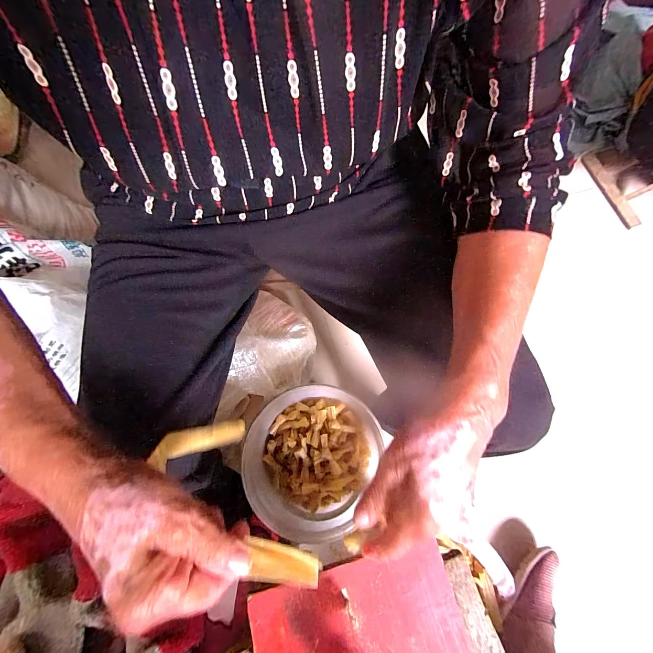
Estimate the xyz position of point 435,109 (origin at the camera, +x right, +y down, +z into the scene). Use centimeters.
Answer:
(9.7, -19.1, 25.8)

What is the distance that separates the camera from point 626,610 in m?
1.062

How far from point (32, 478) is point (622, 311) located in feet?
5.666

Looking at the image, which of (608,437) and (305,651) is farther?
(608,437)

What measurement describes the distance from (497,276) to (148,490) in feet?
0.912

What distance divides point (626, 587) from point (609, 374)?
2.560ft

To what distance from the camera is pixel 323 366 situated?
74.8cm

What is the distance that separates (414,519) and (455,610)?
126mm

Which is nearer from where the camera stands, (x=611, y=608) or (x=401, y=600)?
(x=401, y=600)

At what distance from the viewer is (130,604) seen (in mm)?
156

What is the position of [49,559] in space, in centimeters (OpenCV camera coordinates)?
(-46.5, 39.3, 51.0)

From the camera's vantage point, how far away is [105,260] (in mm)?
321

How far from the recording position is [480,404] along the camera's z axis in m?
0.207

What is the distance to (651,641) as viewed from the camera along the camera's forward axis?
38.80 inches

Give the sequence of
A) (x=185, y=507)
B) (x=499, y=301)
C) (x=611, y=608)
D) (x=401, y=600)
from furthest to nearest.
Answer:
(x=611, y=608)
(x=401, y=600)
(x=499, y=301)
(x=185, y=507)

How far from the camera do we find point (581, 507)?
1.270m

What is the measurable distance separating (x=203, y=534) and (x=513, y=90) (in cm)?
35.4

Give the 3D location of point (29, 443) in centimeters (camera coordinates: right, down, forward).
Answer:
(-17.3, 6.8, 17.6)

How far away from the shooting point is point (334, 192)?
0.309 meters

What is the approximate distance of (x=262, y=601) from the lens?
24.9 cm

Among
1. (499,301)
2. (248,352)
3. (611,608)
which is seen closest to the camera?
(499,301)

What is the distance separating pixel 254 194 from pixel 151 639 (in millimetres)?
697

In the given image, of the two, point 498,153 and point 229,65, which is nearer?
point 229,65
